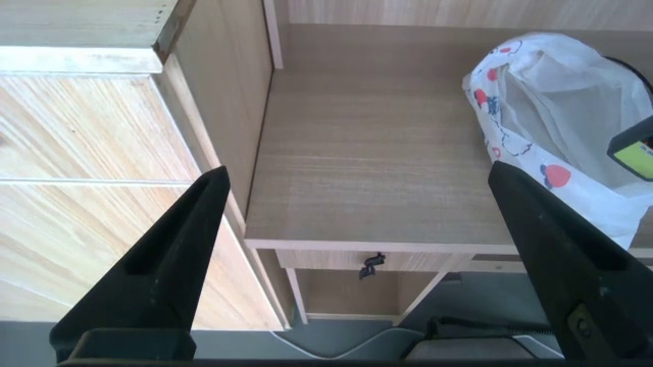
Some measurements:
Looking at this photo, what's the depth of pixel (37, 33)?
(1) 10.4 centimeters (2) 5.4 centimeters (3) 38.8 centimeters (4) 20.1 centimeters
4
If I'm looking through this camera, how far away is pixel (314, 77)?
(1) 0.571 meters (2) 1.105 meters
1
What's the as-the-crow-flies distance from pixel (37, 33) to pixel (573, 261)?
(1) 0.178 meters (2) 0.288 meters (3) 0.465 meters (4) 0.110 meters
2
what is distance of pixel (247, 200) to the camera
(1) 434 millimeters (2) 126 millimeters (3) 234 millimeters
1
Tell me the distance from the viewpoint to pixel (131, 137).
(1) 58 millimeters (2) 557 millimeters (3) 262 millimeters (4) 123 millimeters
3
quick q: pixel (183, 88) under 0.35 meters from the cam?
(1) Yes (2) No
1
